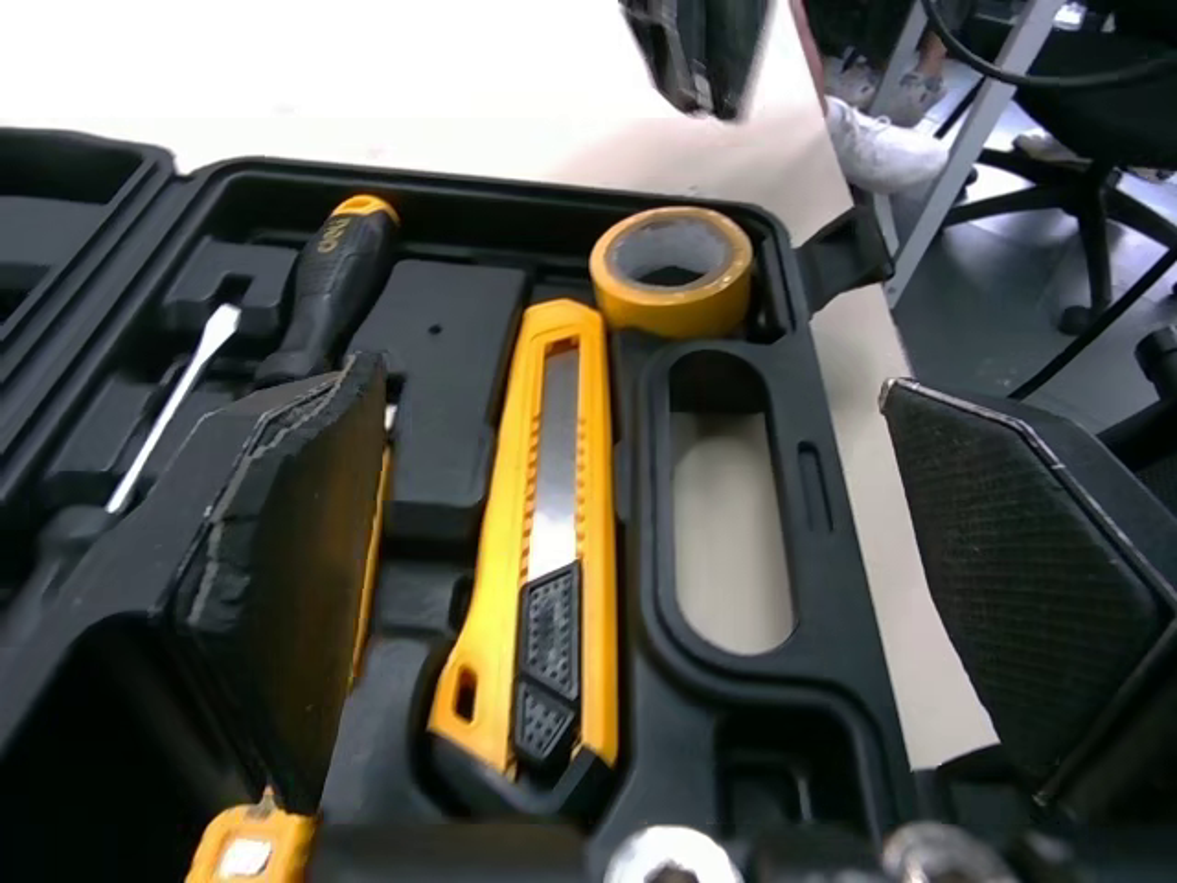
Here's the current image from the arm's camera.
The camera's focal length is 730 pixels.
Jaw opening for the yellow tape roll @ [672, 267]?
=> 42 millimeters.
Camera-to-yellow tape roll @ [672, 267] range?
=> 208 millimeters.
